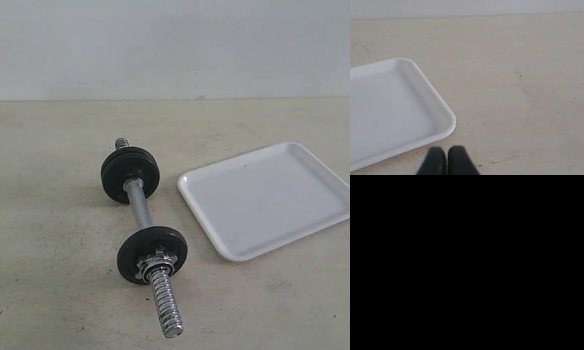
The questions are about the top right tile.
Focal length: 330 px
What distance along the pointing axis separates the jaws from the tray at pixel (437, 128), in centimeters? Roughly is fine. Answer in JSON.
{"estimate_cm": 25}
